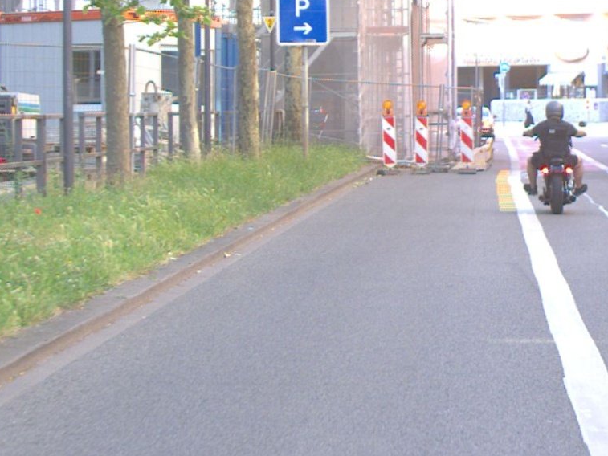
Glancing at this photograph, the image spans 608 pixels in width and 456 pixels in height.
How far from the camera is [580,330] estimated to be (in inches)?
724

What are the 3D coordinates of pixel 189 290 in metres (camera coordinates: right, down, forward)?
(-0.89, 0.48, 21.41)

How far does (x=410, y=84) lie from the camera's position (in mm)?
66163

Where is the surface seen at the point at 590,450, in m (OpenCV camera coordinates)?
(1.25, 0.96, 12.05)

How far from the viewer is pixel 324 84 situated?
204 ft

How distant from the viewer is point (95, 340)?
17.0m

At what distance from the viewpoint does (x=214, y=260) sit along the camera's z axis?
23.9 meters

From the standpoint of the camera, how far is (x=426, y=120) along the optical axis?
220 feet

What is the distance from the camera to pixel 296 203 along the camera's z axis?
3560 cm

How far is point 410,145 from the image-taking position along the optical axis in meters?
59.5

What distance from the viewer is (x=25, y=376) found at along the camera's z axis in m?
14.6
